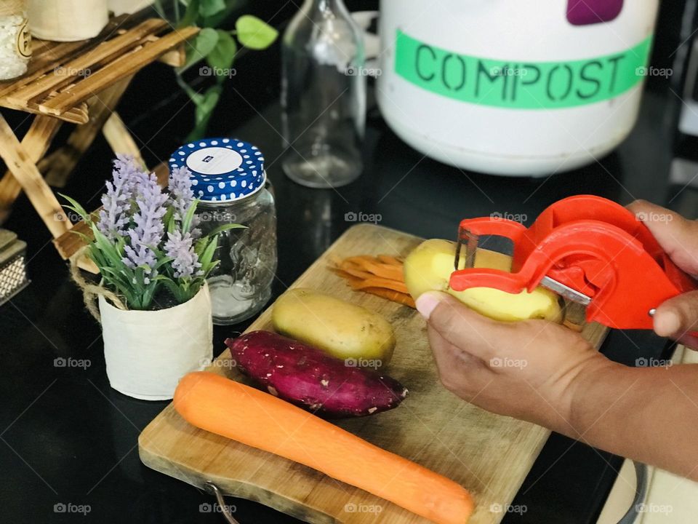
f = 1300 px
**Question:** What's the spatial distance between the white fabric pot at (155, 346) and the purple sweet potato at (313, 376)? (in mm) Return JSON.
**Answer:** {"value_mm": 108}

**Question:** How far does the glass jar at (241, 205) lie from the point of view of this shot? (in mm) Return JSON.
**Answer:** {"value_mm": 934}

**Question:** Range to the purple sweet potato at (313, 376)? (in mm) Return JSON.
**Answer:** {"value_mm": 859}

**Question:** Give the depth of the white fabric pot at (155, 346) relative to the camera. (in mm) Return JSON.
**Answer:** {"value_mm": 868}

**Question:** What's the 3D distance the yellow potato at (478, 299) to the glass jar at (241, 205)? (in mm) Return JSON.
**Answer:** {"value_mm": 193}

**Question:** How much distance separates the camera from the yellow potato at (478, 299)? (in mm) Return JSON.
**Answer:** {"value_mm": 857}

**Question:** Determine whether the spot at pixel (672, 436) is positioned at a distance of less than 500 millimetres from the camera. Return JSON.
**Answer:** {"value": false}

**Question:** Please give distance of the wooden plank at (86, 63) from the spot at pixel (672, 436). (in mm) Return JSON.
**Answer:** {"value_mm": 490}

